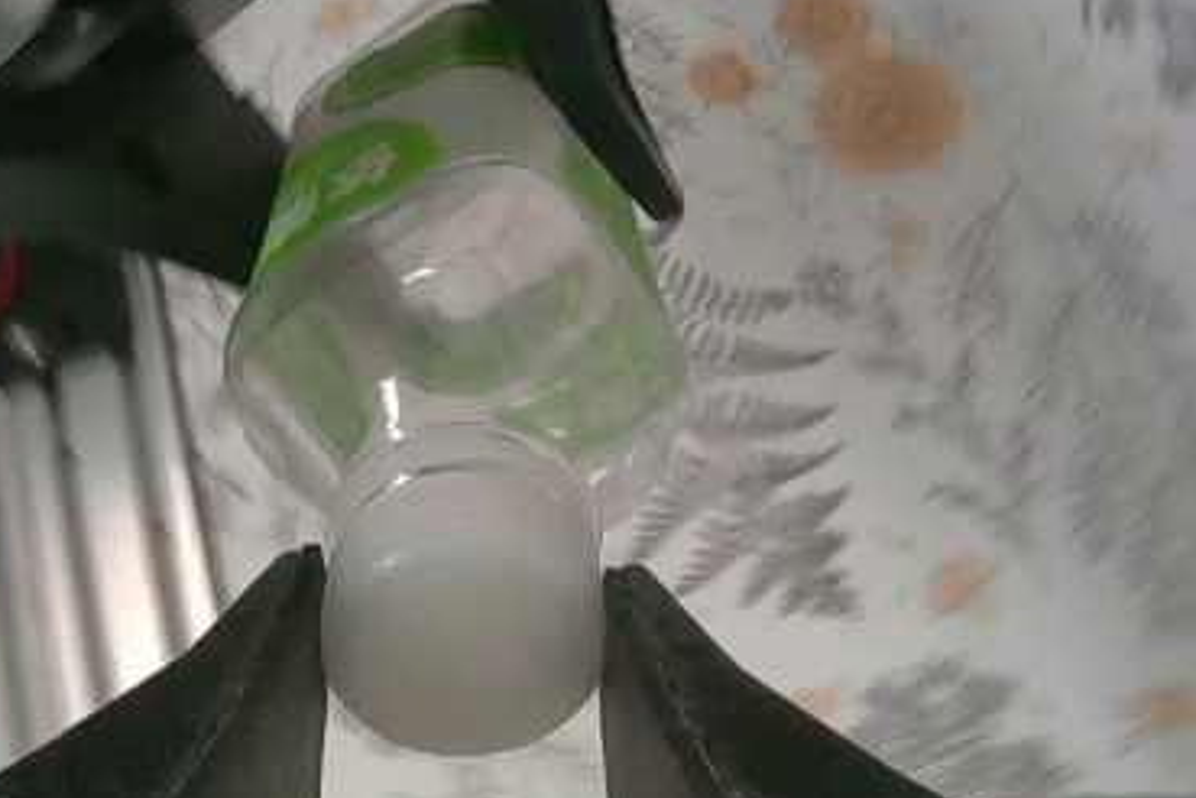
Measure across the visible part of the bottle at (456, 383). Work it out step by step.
True size: about 6.2 cm
Opposite edges: (261, 450), (663, 313)
Size in pixels = sqrt((663 - 261)^2 + (450 - 313)^2) = 425 px
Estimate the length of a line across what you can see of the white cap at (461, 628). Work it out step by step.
True size: about 3.8 cm
Opposite edges: (461, 426), (461, 754)
Size in pixels = 754 - 426 = 328 px
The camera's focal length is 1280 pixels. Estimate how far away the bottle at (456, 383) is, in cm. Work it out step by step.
Depth = focal length * true size / size in pixels = 1280 * 6.2 / 425 = 18.7 cm
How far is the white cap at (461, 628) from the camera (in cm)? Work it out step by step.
Depth = focal length * true size / size in pixels = 1280 * 3.8 / 328 = 14.8 cm
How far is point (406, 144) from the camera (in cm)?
19.0
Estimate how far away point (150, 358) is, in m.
0.454
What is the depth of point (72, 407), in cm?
45.7
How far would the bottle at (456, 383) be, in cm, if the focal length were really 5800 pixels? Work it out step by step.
Depth = focal length * true size / size in pixels = 5800 * 6.2 / 425 = 84.6 cm
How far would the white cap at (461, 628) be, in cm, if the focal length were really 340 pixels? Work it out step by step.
Depth = focal length * true size / size in pixels = 340 * 3.8 / 328 = 3.9 cm
